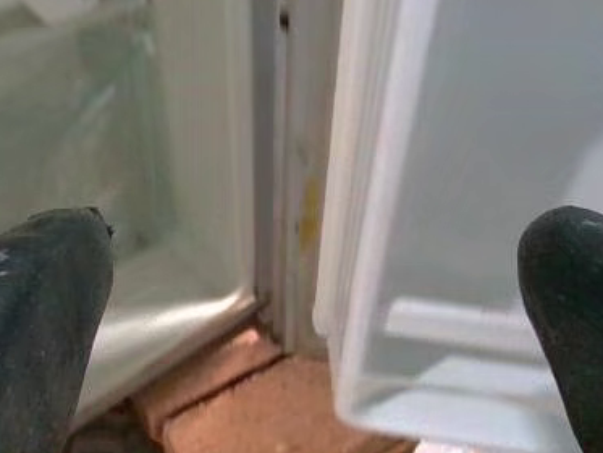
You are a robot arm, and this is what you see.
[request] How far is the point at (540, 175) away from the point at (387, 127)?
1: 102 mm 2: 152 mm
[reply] 2
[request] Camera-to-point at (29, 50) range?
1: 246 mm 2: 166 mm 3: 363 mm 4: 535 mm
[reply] 3
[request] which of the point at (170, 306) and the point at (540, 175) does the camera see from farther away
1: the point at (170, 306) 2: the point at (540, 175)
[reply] 1
